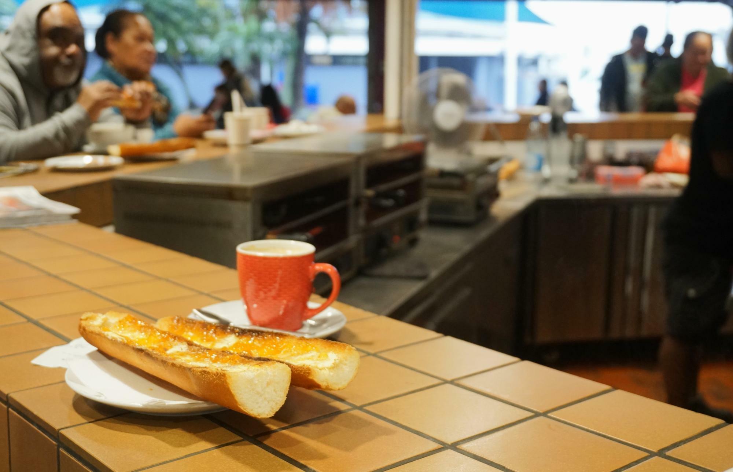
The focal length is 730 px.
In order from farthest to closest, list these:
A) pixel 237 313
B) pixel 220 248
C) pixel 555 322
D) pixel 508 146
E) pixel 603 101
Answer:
pixel 603 101 → pixel 508 146 → pixel 555 322 → pixel 220 248 → pixel 237 313

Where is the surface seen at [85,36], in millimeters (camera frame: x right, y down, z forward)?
(-1026, -727, 2648)

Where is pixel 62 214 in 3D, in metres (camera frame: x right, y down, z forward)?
(-0.74, -0.05, 1.75)

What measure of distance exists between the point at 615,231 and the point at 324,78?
400 centimetres

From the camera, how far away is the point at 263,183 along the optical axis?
5.57 feet

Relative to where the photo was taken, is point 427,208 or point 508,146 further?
point 508,146

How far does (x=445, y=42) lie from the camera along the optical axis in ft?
23.3

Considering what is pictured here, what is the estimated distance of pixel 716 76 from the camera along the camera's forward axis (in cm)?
540

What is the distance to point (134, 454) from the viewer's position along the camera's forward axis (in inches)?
26.5

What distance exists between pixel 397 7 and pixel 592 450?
4.99 meters

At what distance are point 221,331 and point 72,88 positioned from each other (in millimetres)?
2240

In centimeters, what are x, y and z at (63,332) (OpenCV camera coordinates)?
(-42, 14, 102)

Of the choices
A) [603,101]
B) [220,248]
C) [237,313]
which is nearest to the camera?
[237,313]

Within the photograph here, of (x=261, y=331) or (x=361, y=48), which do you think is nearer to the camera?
(x=261, y=331)

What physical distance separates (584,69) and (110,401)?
23.1 ft

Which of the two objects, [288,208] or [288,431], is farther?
[288,208]

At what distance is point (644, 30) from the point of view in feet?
20.9

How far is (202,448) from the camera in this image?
0.69 meters

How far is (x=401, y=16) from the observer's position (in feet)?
17.6

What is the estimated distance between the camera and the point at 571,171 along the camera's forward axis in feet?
14.6

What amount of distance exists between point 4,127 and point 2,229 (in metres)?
0.91

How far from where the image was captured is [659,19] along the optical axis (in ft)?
23.4

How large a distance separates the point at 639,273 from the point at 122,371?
3.85 meters
